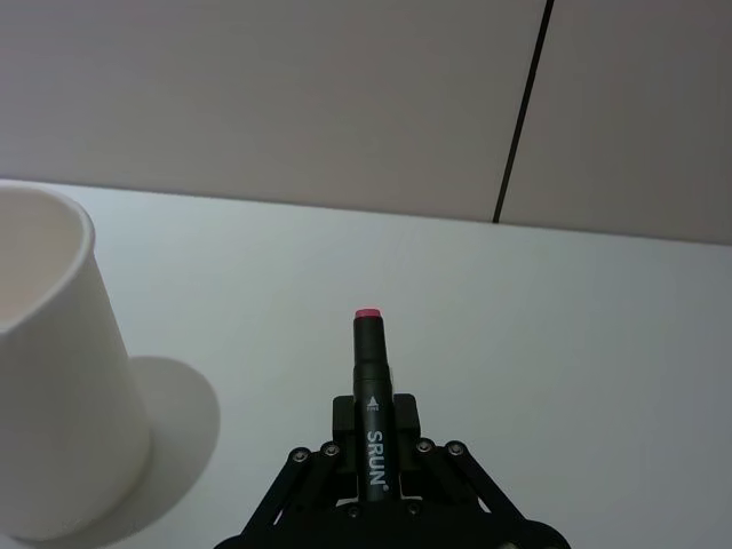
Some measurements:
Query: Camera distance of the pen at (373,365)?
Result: 0.159 m or so.
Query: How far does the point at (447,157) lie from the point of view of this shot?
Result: I'd estimate 0.325 m.
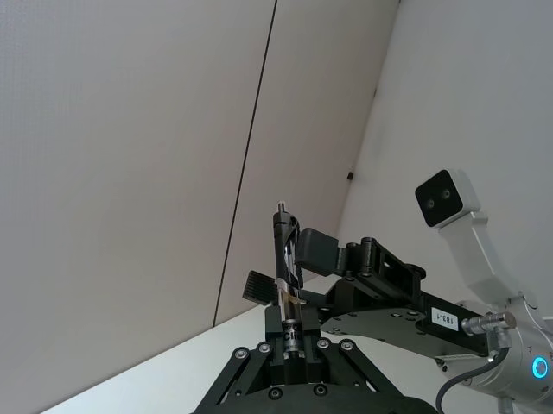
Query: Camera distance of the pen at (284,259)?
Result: 0.168 m or so.
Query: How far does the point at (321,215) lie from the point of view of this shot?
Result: I'd estimate 0.766 m.
